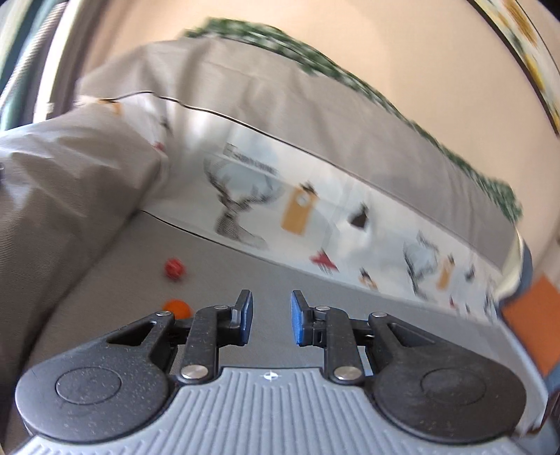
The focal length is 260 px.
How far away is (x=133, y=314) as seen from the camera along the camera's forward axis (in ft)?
0.934

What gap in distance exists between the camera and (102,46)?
54.1 cm

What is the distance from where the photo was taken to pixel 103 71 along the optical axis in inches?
16.53

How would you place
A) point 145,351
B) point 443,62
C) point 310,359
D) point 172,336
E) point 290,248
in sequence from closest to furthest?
point 145,351 → point 172,336 → point 310,359 → point 290,248 → point 443,62

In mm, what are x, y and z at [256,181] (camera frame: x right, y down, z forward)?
(-41, -125, 609)

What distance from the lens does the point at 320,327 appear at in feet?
0.334

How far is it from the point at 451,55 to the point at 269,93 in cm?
81.4

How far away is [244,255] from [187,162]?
9.80 inches

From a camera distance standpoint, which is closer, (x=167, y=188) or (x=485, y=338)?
(x=167, y=188)

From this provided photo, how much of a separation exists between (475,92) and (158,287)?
1.272m

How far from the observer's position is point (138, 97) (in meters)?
0.473

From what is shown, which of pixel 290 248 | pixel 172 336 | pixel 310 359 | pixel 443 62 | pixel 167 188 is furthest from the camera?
pixel 443 62

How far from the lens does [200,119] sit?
53.0cm

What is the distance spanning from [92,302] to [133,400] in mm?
279

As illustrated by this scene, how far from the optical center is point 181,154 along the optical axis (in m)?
0.543

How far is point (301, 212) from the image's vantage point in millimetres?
644

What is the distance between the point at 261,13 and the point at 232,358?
0.867 m

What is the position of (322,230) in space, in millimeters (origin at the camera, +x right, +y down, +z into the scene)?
(126, -9, 663)

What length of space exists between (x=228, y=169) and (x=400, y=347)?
57.1cm

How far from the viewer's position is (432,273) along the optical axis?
0.771 metres

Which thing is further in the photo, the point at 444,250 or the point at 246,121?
the point at 444,250

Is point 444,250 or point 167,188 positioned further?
point 444,250

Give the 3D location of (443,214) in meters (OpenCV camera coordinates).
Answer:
(0.558, -0.064, 0.725)
